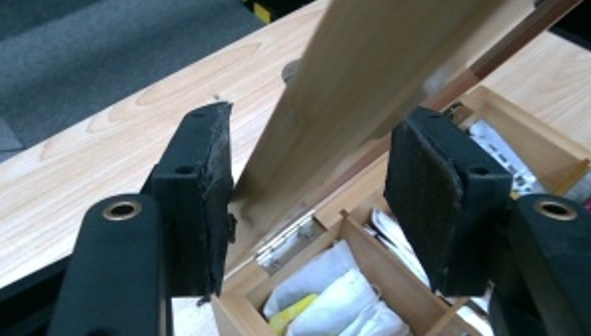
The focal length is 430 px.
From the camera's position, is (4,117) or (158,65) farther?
(158,65)

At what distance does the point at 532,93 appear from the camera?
41.1cm

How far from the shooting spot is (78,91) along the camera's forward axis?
1305 millimetres

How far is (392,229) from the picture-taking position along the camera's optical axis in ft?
0.852

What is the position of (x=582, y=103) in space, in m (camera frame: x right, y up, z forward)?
(0.266, 0.061, 0.406)

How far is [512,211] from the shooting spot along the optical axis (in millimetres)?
77

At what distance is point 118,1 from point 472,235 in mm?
1793

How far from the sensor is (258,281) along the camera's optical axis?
208 mm

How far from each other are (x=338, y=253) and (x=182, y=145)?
16.5 cm

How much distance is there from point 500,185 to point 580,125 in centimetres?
38.0

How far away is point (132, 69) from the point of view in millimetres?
1376

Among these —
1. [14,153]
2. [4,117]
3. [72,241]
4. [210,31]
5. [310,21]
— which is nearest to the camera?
[72,241]

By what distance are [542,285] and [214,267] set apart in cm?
5.9

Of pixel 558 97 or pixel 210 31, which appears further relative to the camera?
pixel 210 31

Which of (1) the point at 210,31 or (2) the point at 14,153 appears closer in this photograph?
(2) the point at 14,153

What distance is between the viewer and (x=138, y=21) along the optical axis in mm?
1531

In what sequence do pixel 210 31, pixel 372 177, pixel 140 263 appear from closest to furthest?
pixel 140 263, pixel 372 177, pixel 210 31

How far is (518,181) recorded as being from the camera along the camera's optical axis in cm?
28.1

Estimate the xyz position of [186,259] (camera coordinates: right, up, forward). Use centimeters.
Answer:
(-2.1, -1.8, 8.4)

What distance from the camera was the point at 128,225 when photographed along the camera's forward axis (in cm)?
7.0

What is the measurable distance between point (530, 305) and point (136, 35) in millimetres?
1607

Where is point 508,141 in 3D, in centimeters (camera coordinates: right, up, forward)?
(14.4, 1.8, 29.6)

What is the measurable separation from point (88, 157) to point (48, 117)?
1.067m
